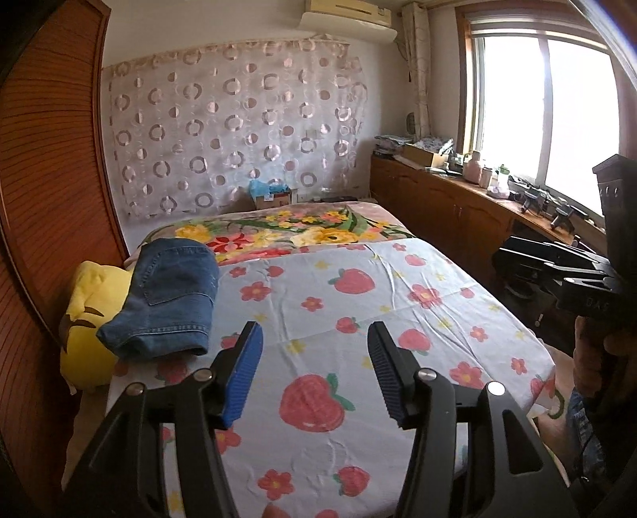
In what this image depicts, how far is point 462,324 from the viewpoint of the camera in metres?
0.338

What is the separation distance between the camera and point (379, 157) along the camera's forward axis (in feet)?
6.695

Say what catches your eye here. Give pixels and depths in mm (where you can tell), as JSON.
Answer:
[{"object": "yellow plush toy", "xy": [90, 315]}, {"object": "strawberry-print sheet", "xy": [358, 319], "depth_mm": 362}, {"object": "small box", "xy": [271, 193], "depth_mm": 1886}, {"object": "wooden cabinet", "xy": [458, 207], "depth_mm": 1366}]

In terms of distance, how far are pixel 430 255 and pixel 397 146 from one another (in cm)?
169.4

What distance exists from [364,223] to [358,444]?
1224 mm

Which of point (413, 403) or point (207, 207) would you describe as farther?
point (207, 207)

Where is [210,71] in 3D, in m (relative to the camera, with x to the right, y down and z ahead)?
(-0.803, -1.457, 1.294)

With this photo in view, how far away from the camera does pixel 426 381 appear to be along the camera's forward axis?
0.228 feet

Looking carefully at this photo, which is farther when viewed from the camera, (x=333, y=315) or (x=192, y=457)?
(x=333, y=315)

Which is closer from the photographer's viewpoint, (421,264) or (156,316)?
(156,316)

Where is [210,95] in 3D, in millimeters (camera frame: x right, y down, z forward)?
(-806, -1283, 1406)

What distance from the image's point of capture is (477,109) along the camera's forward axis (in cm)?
134.0

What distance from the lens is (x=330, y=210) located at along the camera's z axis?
1464mm

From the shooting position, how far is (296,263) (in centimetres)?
47.7

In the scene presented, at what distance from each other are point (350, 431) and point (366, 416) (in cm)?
2.6

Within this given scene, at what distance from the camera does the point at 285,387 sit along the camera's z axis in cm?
26.1

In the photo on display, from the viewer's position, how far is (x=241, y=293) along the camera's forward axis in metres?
0.401

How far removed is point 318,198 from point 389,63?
155.0 centimetres
